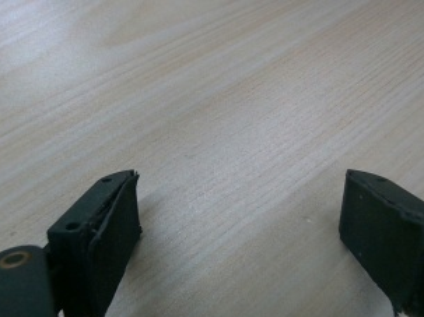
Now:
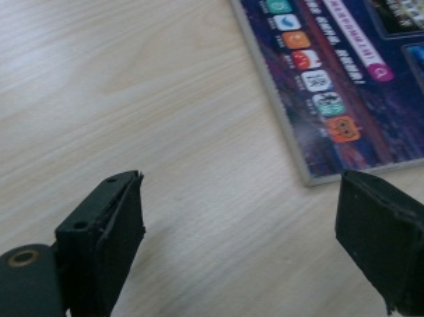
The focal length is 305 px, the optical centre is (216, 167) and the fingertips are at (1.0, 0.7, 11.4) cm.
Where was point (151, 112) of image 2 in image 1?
[158, 66]
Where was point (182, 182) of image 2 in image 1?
[193, 138]
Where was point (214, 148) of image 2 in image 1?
[227, 103]
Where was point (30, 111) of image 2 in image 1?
[29, 67]
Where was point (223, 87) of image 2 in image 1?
[234, 38]
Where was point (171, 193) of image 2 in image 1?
[181, 150]
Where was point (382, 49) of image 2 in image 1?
out of view
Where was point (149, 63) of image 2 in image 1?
[154, 14]
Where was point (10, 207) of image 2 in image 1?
[13, 167]
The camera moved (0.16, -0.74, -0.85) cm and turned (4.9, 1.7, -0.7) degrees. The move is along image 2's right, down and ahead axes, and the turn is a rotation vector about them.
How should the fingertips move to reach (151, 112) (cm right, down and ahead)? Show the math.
In image 1: (158, 66)
Lens distortion: small
Corrected for the turn = (158, 66) rotated by (-4.9, -1.7, 0.7) degrees = (151, 93)
Disparity in y = 93 − 112 = -19 px
Pixels from centre = 93 − 167 = -74 px
Depth = (focal length × move down − pixels from centre × move ahead) ÷ disparity = (305 × (-0.74) − (-74) × (-0.85)) ÷ (-19) = (-225.7 − 62.9) ÷ (-19) = -288.6 ÷ (-19) = 15.2 cm
Right of the camera = (x − centre x) × depth ÷ focal length = (151 − 216) × 15.2 ÷ 305 = -3.2 cm
Down from the camera = (y − centre y) × depth ÷ focal length = (112 − 167) × 15.2 ÷ 305 = -2.7 cm
From the fingertips = (right, down, depth) − fingertips = (-3.2, -2.7, 15.2) − (1.0, 0.7, 11.4) = (-4.2, -3.4, 3.8) cm
Between the fingers? no
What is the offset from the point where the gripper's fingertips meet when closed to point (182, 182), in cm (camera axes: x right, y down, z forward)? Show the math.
In image 1: (193, 138)
Lens distortion: small
Corrected for the turn = (193, 138) rotated by (-4.9, -1.7, 0.7) degrees = (184, 164)
Disparity in y = 164 − 182 = -18 px
Pixels from centre = 164 − 167 = -3 px
Depth = (focal length × move down − pixels from centre × move ahead) ÷ disparity = (305 × (-0.74) − (-3) × (-0.85)) ÷ (-18) = (-225.7 − 2.55) ÷ (-18) = -228.25 ÷ (-18) = 12.7 cm
Right of the camera = (x − centre x) × depth ÷ focal length = (182 − 216) × 12.7 ÷ 305 = -1.4 cm
Down from the camera = (y − centre y) × depth ÷ focal length = (182 − 167) × 12.7 ÷ 305 = 0.6 cm
From the fingertips = (right, down, depth) − fingertips = (-1.4, 0.6, 12.7) − (1.0, 0.7, 11.4) = (-2.4, -0.1, 1.3) cm
Between the fingers? maybe
